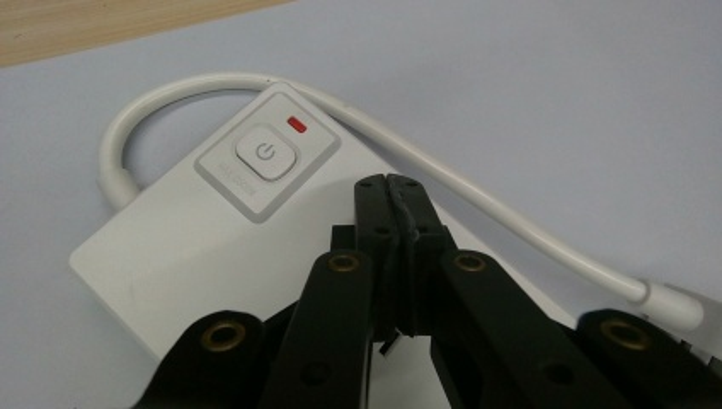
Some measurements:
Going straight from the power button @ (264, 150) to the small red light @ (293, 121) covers 1.4 cm.
